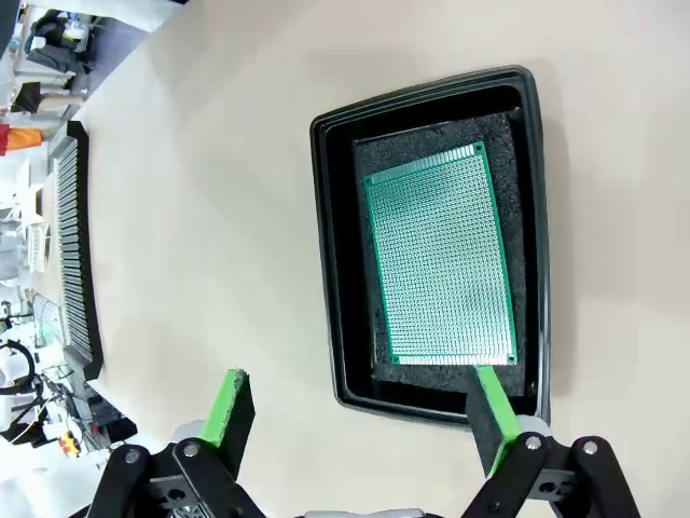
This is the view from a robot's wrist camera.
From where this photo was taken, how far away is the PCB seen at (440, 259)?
I'd say 21.4 centimetres.
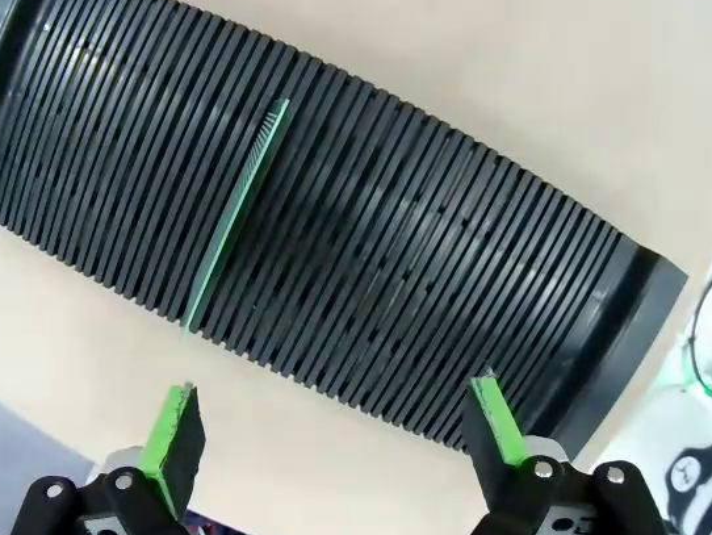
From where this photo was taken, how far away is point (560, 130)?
I'd say 27.7 centimetres.
